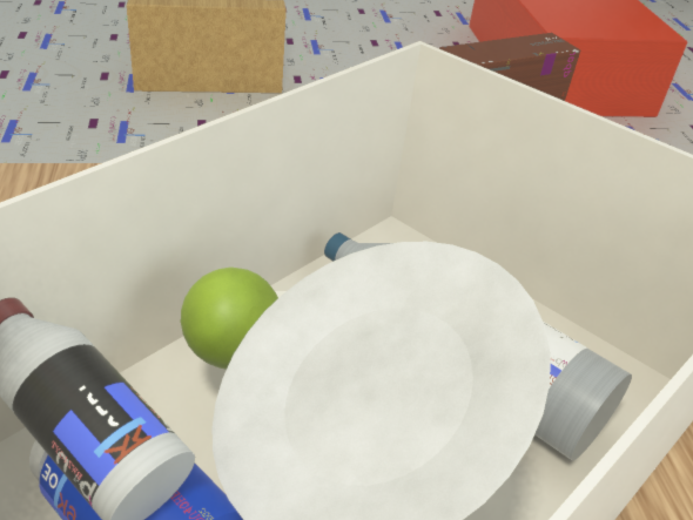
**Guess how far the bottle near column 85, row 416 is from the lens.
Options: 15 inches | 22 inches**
15 inches

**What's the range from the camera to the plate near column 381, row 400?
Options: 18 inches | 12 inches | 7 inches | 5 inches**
18 inches

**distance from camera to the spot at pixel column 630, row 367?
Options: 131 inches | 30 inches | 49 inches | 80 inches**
30 inches

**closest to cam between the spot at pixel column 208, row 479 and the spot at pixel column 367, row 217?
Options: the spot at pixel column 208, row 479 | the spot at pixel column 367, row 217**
the spot at pixel column 208, row 479

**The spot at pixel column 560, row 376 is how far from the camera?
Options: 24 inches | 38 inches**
24 inches

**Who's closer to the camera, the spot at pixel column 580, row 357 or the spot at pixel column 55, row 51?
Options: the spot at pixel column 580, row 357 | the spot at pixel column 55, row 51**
the spot at pixel column 580, row 357

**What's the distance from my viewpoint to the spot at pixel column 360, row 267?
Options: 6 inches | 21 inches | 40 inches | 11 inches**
21 inches

